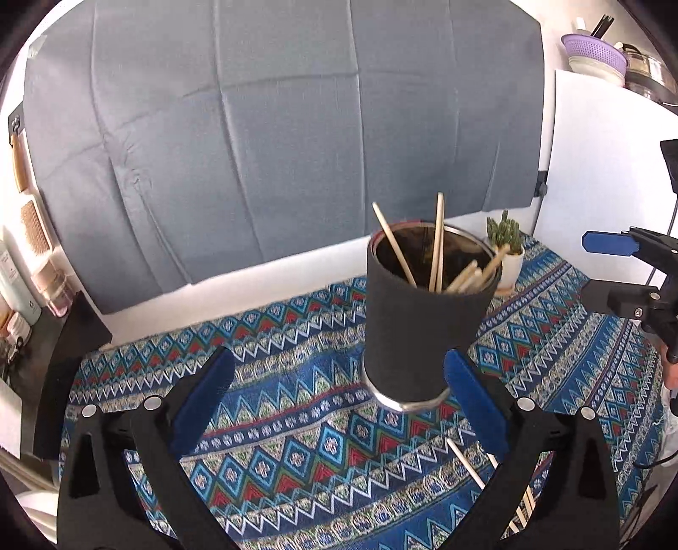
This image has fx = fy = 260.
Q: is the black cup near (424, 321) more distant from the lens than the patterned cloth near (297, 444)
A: No
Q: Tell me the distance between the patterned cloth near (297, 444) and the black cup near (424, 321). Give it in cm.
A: 18.1 centimetres
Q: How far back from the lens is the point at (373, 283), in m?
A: 0.190 metres
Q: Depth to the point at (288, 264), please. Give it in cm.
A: 48.3 centimetres
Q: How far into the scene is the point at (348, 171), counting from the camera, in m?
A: 0.414 metres
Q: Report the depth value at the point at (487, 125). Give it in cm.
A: 43.8 centimetres
